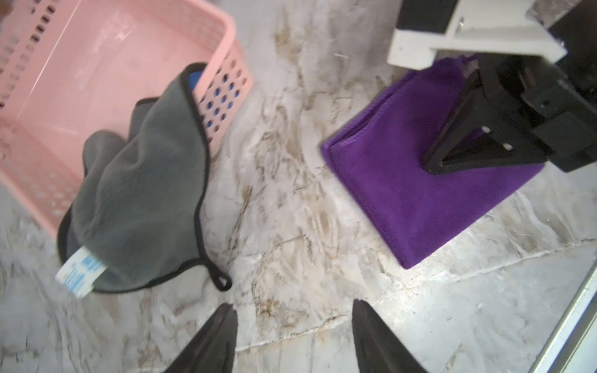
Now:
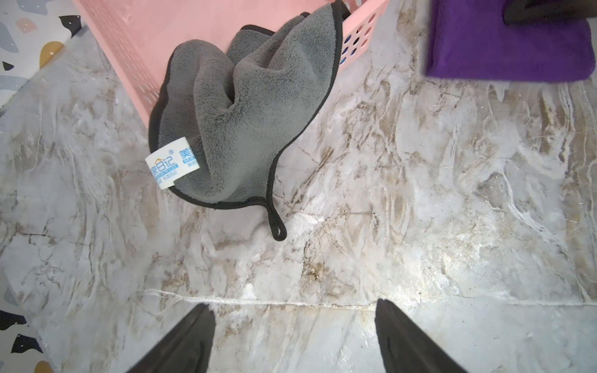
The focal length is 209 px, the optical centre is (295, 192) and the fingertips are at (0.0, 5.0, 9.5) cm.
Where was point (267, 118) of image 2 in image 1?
[138, 211]
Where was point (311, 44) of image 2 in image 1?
[166, 123]
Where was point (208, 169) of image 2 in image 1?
[113, 267]
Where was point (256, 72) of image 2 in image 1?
[112, 176]
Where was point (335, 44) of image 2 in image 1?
[192, 112]
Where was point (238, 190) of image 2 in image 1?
[168, 261]
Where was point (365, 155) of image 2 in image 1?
[281, 183]
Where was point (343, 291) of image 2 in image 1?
[297, 319]
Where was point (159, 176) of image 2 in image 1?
[72, 288]
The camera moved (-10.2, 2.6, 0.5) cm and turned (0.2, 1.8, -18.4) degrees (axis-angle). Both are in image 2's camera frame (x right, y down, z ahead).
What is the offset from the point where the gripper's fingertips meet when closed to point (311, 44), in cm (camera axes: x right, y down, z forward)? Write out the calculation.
Same point in image 1: (166, 123)
Lens distortion: small
Without the rotation = (166, 123) rotated by (-0.2, -1.8, 18.4) degrees = (186, 84)
Parallax in x = 186 - 311 = -125 px
Pixels from centre = 186 - 295 = -109 px
Depth = (focal length * move right - pixels from centre * move ahead) / parallax = (209 * (-10.2) - (-109) * 0.5) / (-125) = (-2131.8 - (-54.5)) / (-125) = -2077.3 / (-125) = 16.6 cm
Right of the camera ~ 1.3 cm
Down from the camera ~ -11.1 cm
Offset = (right, down, depth) - fingertips = (1.3, -11.1, 16.6) - (0.0, 5.0, 9.5) = (1.3, -16.1, 7.1) cm
If I closed now, would that point be between the fingertips? no
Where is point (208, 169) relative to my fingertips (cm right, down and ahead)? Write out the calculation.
Same point in image 1: (113, 267)
Lens distortion: small
Without the rotation = (113, 267) rotated by (-0.2, -1.8, 18.4) degrees = (86, 206)
Parallax in x = 86 - 208 = -122 px
Pixels from centre = 86 - 295 = -209 px
Depth = (focal length * move right - pixels from centre * move ahead) / parallax = (209 * (-10.2) - (-209) * 0.5) / (-122) = (-2131.8 - (-104.5)) / (-122) = -2027.3 / (-122) = 16.6 cm
Right of the camera = (x - centre x) * depth / focal length = (208 - 295) * 16.6 / 209 = -6.9 cm
Down from the camera = (y - centre y) * depth / focal length = (169 - 192) * 16.6 / 209 = -1.8 cm
Offset = (right, down, depth) - fingertips = (-6.9, -1.8, 16.6) - (0.0, 5.0, 9.5) = (-6.9, -6.8, 7.1) cm
If I closed now, would that point be between the fingertips? no
